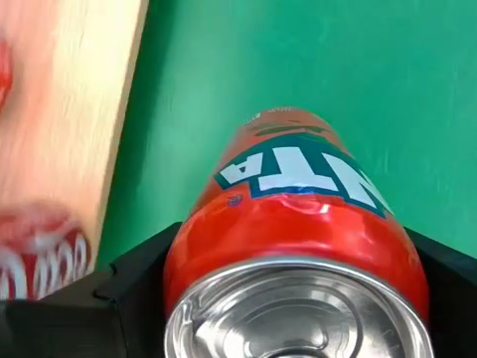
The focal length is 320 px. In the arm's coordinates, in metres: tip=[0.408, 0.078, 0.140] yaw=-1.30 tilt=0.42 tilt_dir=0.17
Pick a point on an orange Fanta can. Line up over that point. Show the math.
Orange Fanta can: pixel (297, 208)
Where the gripper would land: (285, 237)
Error right in the picture ≈ -0.004 m
Error up in the picture ≈ 0.011 m
Picture right, in the arm's axes = (cos(yaw), sin(yaw)) = (cos(-1.30), sin(-1.30)) = (0.267, -0.964)
Picture up, in the arm's axes = (-sin(yaw), cos(yaw)) = (0.964, 0.267)
Move = error right × picture right + error up × picture up = -0.004 × (0.267, -0.964) + 0.011 × (0.964, 0.267) = (0.010, 0.007) m
Goal = tip + move = (0.408, 0.078) + (0.010, 0.007) = (0.418, 0.085) m
Length of the move = √(0.010² + 0.007²) = 0.012 m
Already lined up (within 0.02 m)? 0.012 < 0.02, so yes
